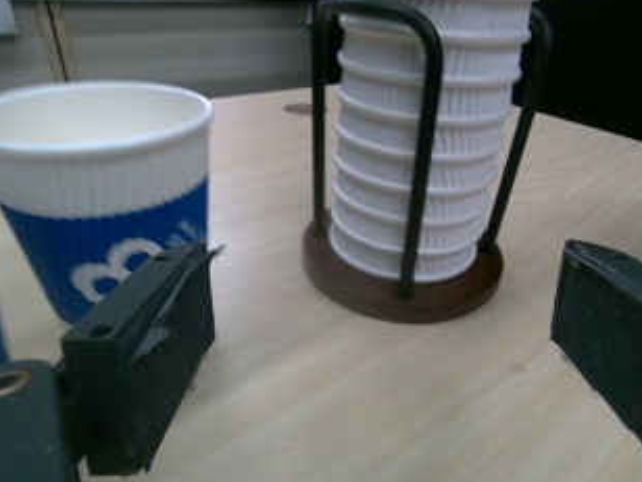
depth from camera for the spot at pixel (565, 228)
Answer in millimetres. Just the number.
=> 289
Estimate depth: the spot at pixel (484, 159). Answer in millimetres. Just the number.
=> 189
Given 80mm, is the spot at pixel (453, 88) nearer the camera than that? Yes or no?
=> No.
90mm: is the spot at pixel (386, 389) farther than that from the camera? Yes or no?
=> Yes.
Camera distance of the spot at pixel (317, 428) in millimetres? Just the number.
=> 158
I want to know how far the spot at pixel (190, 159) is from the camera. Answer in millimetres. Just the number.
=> 158
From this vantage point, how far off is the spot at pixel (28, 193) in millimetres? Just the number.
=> 135
